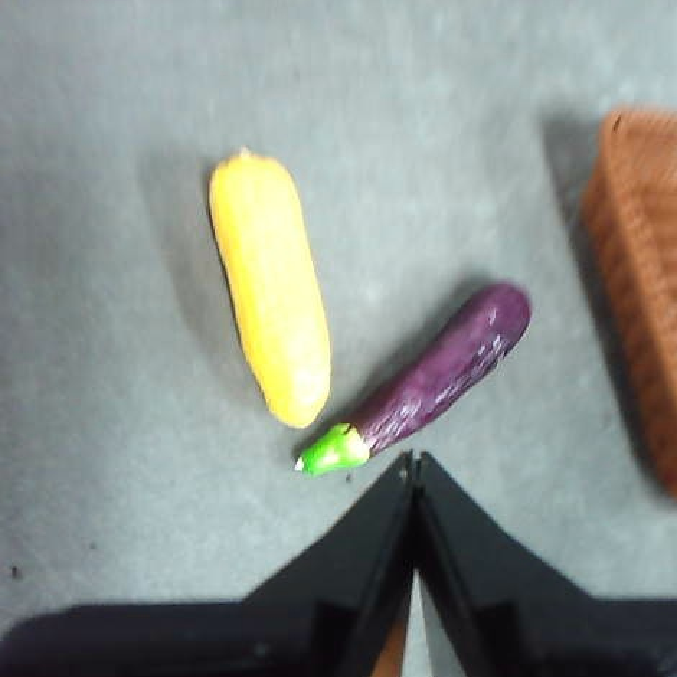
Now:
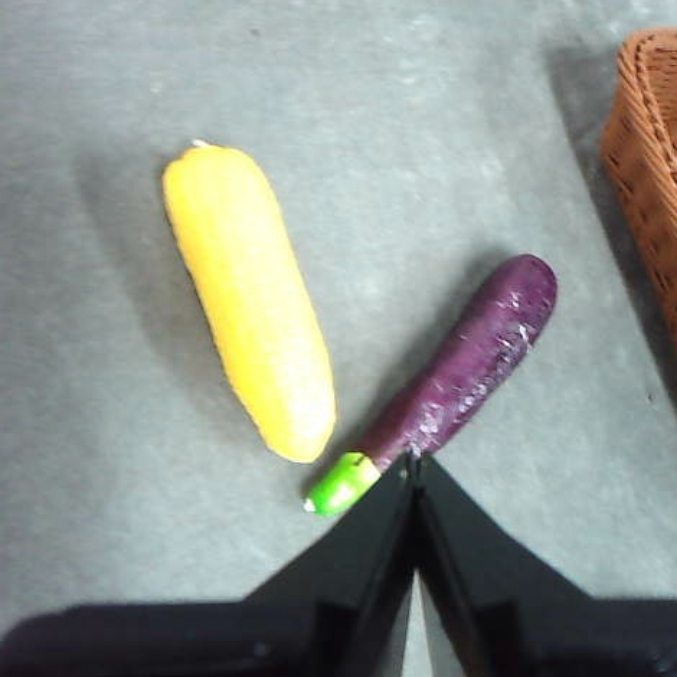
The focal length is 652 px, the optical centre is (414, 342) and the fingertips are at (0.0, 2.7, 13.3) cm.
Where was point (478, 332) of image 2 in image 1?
[458, 340]
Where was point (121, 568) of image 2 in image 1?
[135, 493]
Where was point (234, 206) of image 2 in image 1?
[267, 208]
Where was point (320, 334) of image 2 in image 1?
[325, 323]
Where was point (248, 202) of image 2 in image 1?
[279, 206]
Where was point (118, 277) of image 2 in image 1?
[162, 255]
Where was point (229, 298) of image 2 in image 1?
[253, 283]
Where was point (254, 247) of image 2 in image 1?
[280, 242]
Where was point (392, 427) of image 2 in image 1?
[378, 407]
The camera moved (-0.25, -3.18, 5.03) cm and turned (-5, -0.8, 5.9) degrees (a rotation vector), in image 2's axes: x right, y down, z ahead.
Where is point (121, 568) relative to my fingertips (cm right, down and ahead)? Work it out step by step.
Match in image 1: (135, 493)
Lens distortion: small
Without the rotation = (135, 493) rotated by (5, 0.8, -5.9) degrees = (164, 460)
Shift in y = 460 - 568 = -108 px
Pixels from centre = 460 - 342 = 118 px
Depth = (focal length × move down - pixels from centre × move ahead) / shift = (652 × (-3.18) - 118 × 5.03) / (-108) = (-2073.36 - 593.54) / (-108) = -2666.9 / (-108) = 24.7 cm
Right of the camera ≈ -10.9 cm
Down from the camera ≈ 8.5 cm
Offset = (right, down, depth) - fingertips = (-10.9, 8.5, 24.7) - (0.0, 2.7, 13.3) = (-10.9, 5.8, 11.4) cm
If I closed now, would that point be between the fingertips? no
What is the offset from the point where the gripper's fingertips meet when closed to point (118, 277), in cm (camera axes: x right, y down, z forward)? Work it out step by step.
Match in image 1: (162, 255)
Lens distortion: small
Without the rotation = (162, 255) rotated by (5, 0.8, -5.9) degrees = (158, 223)
Shift in y = 223 - 277 = -54 px
Pixels from centre = 223 - 342 = -119 px
Depth = (focal length × move down - pixels from centre × move ahead) / shift = (652 × (-3.18) - (-119) × 5.03) / (-54) = (-2073.36 - (-598.57)) / (-54) = -1474.79 / (-54) = 27.3 cm
Right of the camera = (x - centre x) × depth / focal length = (118 - 414) × 27.3 / 652 = -12.4 cm
Down from the camera = (y - centre y) × depth / focal length = (277 - 342) × 27.3 / 652 = -2.7 cm
Offset = (right, down, depth) - fingertips = (-12.4, -2.7, 27.3) - (0.0, 2.7, 13.3) = (-12.4, -5.4, 14.0) cm
If I closed now, would that point be between the fingertips? no
